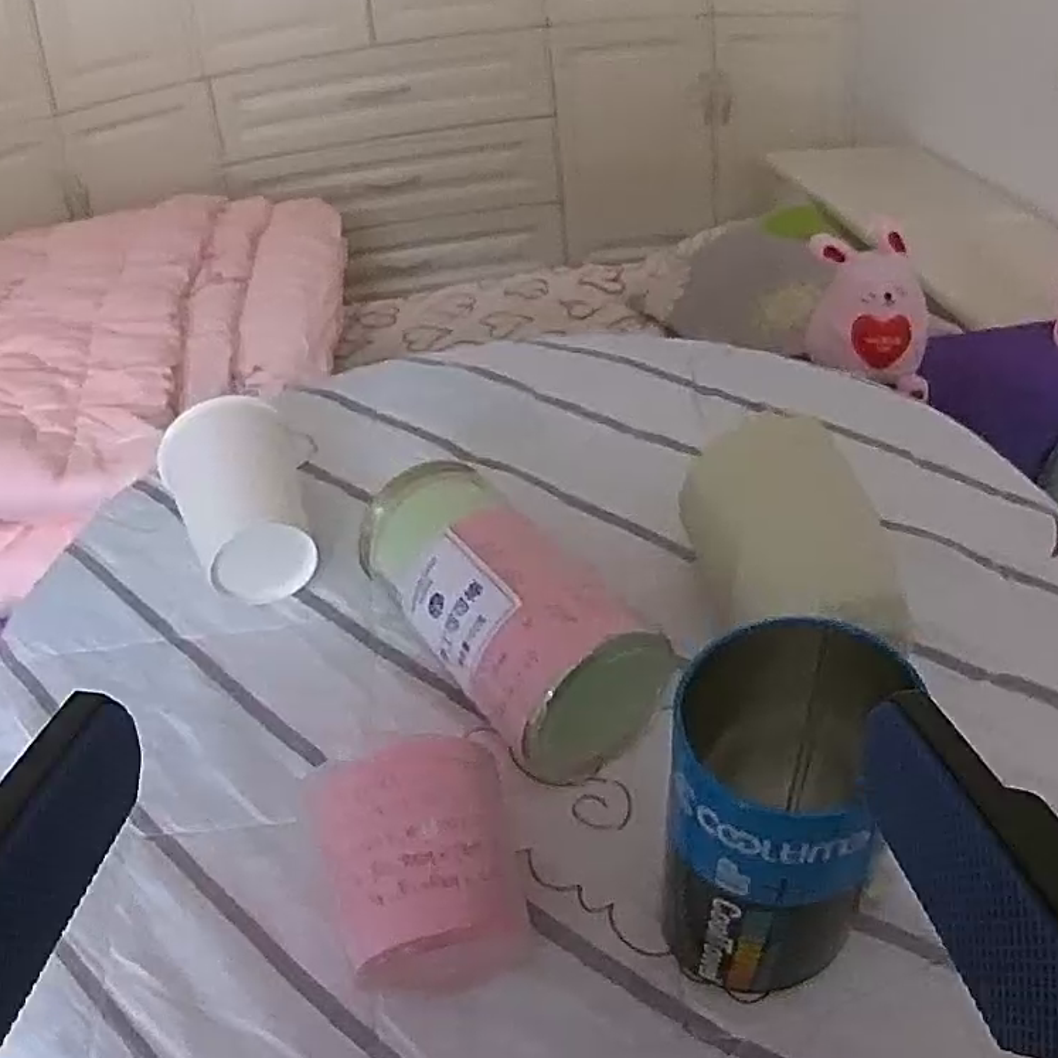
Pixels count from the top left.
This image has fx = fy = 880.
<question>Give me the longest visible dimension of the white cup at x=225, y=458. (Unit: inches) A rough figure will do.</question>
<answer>4</answer>
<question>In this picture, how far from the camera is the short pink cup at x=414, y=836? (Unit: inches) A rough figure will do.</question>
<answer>9</answer>
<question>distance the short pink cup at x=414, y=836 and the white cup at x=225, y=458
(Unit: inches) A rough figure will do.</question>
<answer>9</answer>
